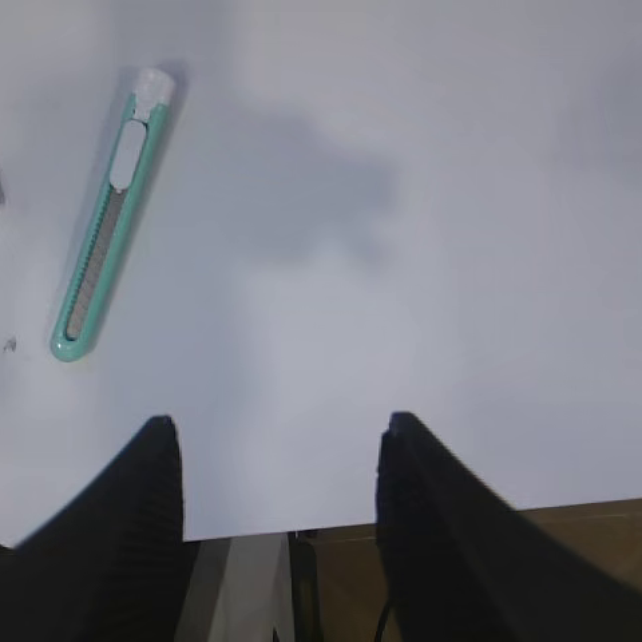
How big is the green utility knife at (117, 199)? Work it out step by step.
Real size ≈ 12.8 cm
Edge pixels: (66, 362), (159, 71)
Size in pixels = sqrt((159 - 66)^2 + (362 - 71)^2) = 305 px
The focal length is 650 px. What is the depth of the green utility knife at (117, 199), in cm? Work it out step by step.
Distance from the camera = focal length * real size / size in pixels = 650 * 12.8 / 305 = 27.3 cm
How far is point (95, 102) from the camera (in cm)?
27.9
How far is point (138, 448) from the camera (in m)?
0.10
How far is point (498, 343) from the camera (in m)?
0.28
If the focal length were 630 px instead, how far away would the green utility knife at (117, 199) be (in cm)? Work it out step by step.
Distance from the camera = focal length * real size / size in pixels = 630 * 12.8 / 305 = 26.4 cm
